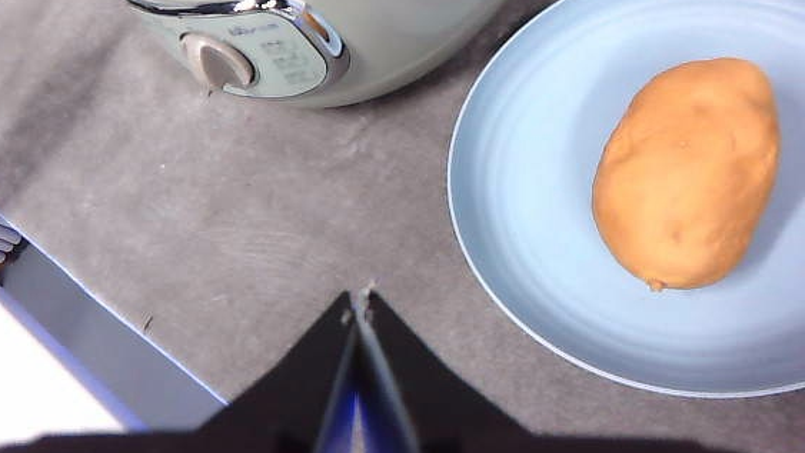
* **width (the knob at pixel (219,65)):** 37 millimeters
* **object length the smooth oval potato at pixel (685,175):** 92 millimeters
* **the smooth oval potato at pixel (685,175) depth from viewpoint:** 235 millimeters
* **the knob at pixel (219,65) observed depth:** 321 millimeters
